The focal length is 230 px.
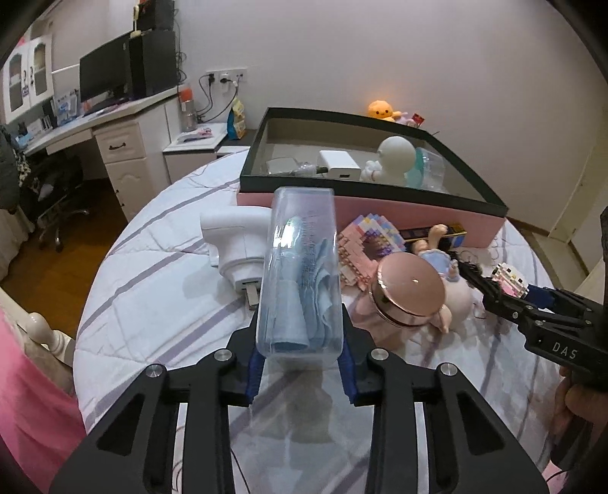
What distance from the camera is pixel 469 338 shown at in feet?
0.463

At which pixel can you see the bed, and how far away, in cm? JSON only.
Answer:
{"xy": [152, 296], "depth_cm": 14.6}

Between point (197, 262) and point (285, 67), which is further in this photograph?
point (285, 67)

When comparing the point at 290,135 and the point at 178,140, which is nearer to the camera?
the point at 290,135

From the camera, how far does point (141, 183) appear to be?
0.942 m

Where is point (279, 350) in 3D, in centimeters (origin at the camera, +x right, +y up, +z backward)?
(-0.7, -3.6, -7.9)

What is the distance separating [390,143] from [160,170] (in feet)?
3.804

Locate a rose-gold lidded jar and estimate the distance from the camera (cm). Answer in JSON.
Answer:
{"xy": [409, 289], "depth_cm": 11.4}

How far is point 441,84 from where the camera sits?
955 mm

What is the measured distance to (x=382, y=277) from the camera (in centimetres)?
11.9

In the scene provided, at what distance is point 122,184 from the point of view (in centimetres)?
92.8

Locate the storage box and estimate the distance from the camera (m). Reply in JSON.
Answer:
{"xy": [381, 209], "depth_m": 0.177}

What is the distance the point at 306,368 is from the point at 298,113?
1.136 feet

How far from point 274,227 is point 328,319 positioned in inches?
1.90

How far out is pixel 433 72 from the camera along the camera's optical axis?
0.909 metres

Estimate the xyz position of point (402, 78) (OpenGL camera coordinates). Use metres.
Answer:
(0.597, 0.989, -0.979)

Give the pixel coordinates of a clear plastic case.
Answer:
(300, 281)

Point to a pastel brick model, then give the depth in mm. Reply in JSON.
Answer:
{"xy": [365, 239], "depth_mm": 165}

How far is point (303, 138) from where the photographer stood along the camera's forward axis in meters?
0.347

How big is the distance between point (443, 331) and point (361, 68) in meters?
1.376

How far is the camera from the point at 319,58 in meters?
0.951

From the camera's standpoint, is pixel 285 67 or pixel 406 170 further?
pixel 285 67
